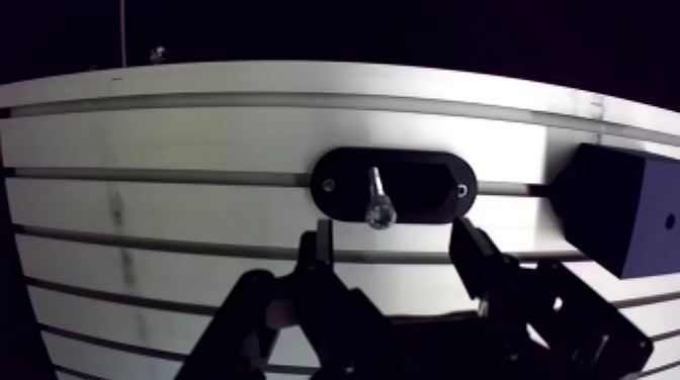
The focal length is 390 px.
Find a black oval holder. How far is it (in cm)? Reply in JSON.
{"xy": [429, 188], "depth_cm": 22.7}
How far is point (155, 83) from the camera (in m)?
0.23
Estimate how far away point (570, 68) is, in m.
0.22
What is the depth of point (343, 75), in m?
0.23
